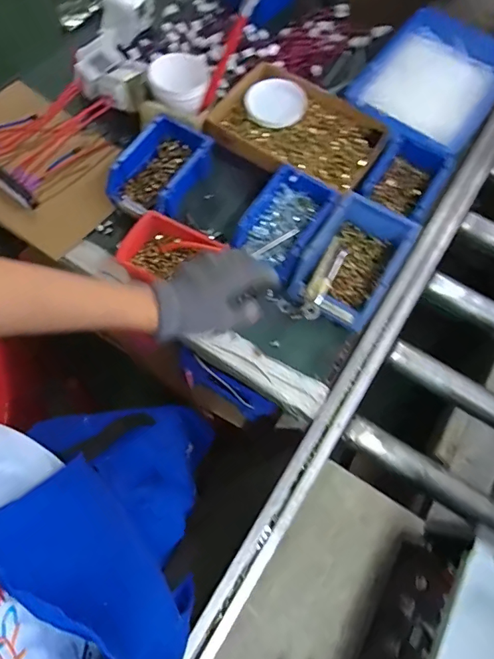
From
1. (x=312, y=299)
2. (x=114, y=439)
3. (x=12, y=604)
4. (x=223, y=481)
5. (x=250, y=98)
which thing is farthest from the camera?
(x=223, y=481)

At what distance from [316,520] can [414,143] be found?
1.956 feet

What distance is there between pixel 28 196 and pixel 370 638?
79.0 centimetres

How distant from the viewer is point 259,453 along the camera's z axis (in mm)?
1153

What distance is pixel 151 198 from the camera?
71.5cm

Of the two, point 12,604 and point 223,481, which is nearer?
point 12,604

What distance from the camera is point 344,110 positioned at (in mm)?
773

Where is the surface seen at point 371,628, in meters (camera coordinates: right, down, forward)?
(0.155, 0.372, 0.557)

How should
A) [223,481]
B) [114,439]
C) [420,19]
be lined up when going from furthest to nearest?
[223,481], [420,19], [114,439]

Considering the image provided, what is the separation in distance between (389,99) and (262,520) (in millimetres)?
712

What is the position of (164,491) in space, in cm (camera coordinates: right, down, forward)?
(-9.3, 18.3, 50.5)

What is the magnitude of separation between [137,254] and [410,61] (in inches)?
23.38

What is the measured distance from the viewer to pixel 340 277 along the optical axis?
0.69m

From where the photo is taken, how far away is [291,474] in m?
0.63

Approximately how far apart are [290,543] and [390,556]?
0.426ft

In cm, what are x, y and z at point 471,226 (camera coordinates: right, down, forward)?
(40.7, -18.6, 80.9)

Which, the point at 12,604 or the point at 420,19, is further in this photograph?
the point at 420,19

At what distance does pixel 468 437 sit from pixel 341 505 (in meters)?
0.41

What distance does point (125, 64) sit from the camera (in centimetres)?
77.1

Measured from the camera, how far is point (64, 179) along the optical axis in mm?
735

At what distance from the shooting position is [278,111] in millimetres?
747

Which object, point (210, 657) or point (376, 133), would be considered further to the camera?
point (376, 133)

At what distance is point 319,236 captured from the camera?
65.3 centimetres
